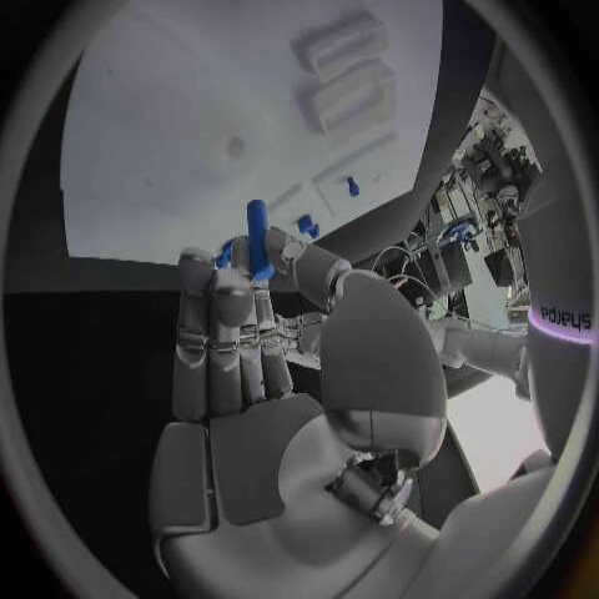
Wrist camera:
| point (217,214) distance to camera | 17.9 cm |
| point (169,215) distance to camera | 14.2 cm |
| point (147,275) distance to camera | 22.0 cm |
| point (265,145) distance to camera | 12.4 cm |
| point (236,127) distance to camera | 10.0 cm |
